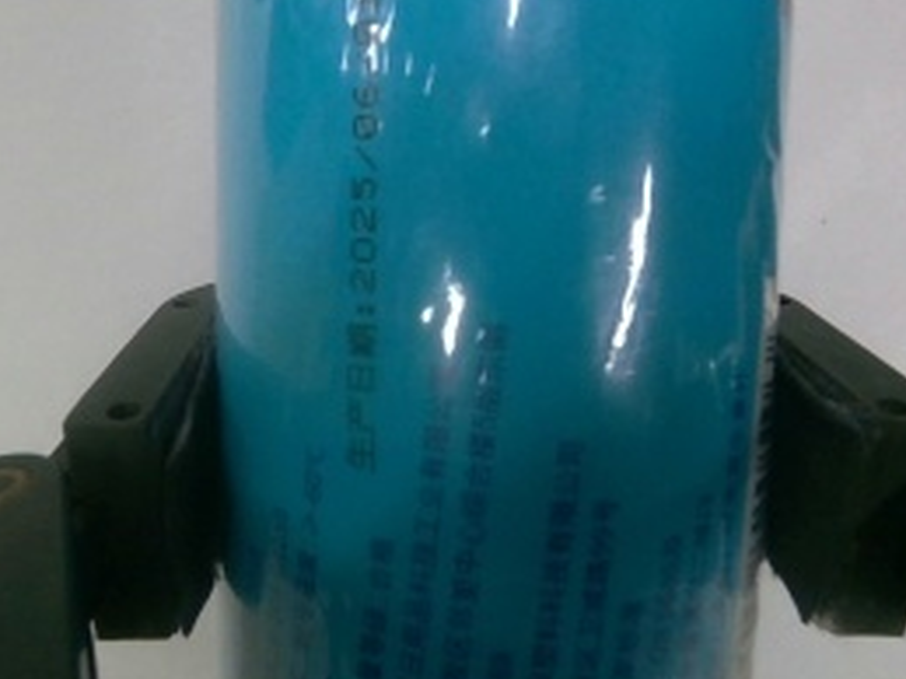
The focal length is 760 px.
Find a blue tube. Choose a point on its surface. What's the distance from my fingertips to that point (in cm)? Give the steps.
Where the fingertips would meet: pixel (463, 334), depth ~ 11.4 cm
Blue tube: pixel (498, 26), depth ~ 5.9 cm
Ahead = object depth - fingertip depth = 5.9 - 11.4 = -5.5 cm
Right of the fingertips ~ -0.2 cm
Down from the fingertips ~ -2.8 cm
Total distance = sqrt(ahead**2 + right**2 + down**2) = sqrt((-5.5)**2 + (-0.2)**2 + (-2.8)**2) = 6.2 cm
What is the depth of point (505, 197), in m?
0.061
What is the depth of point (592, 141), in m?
0.060
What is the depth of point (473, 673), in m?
0.064
